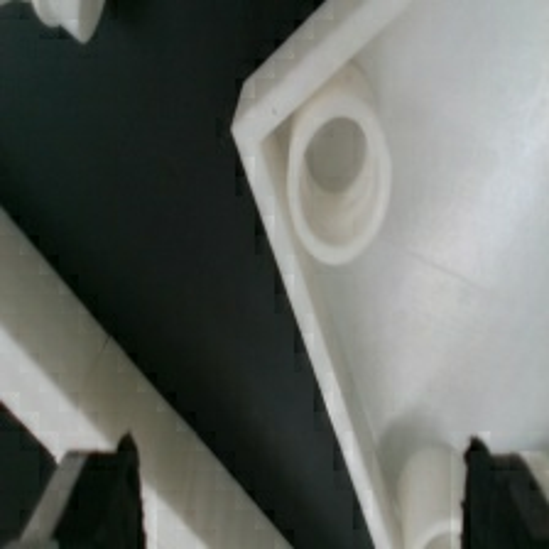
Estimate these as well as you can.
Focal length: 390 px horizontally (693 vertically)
### Looking at this photo, what's the depth of the white strip @ <62, 344>? In m, please.
roughly 0.171 m

### Looking at this photo, what's the depth of point <422, 435>? In m, please.
roughly 0.189 m

### Looking at this photo, what's the depth of point <175, 314>? In m, please.
roughly 0.181 m

### Looking at this photo, what's the depth of point <246, 224>? In m, please.
roughly 0.165 m

### Looking at this photo, what's the depth of point <35, 55>? In m, please.
roughly 0.150 m

### Looking at this photo, what's the depth of point <231, 417>? In m, please.
roughly 0.196 m

### Guess how far point <346, 373> is from the lens. In m, please.
roughly 0.174 m

### From this vantage point, how far off is point <172, 126>? In m, please.
roughly 0.155 m

